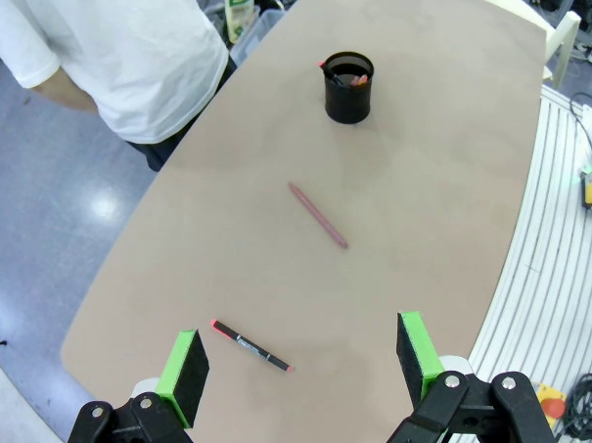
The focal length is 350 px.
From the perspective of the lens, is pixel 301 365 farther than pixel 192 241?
No

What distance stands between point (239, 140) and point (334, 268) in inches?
11.36

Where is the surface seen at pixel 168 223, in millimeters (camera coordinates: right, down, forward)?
(-220, 3, 588)

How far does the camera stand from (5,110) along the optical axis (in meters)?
2.239

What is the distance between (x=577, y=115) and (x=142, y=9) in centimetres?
107.3

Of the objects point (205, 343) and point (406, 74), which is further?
point (406, 74)

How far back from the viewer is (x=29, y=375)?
1480 millimetres

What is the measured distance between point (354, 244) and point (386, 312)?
0.373 feet

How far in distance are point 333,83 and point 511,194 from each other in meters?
0.356

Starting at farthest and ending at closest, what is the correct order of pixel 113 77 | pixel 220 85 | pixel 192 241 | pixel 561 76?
pixel 561 76
pixel 220 85
pixel 113 77
pixel 192 241

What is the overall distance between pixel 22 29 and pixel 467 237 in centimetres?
84.2

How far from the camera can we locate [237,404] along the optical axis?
47.4 centimetres

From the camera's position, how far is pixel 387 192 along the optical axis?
0.562 meters

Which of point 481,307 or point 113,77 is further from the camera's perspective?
point 113,77

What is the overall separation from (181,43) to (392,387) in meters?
0.750

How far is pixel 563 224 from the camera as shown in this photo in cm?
63.1

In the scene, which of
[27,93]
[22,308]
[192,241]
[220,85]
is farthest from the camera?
[27,93]

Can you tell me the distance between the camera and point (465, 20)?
686 millimetres

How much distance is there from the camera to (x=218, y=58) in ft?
2.606

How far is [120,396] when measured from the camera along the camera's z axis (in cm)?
49.0

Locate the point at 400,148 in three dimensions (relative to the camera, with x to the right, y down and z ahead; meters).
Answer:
(0.181, -0.127, 0.587)

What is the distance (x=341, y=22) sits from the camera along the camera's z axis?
710 mm

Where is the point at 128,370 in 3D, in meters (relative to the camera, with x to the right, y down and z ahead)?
(-0.277, 0.245, 0.506)
